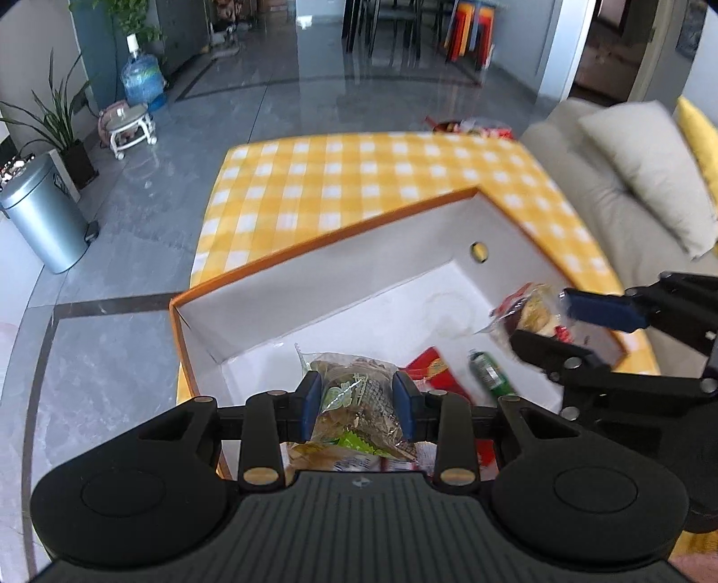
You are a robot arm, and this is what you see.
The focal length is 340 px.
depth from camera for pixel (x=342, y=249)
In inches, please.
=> About 10.6 in.
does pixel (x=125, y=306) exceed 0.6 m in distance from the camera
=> yes
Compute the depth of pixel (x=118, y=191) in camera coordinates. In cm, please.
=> Estimated at 109.0 cm.
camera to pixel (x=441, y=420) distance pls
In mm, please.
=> About 86 mm.
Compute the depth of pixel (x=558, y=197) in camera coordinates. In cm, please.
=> About 48.7 cm.
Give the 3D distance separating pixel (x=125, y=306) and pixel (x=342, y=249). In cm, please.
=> Somewhere around 83.5 cm.
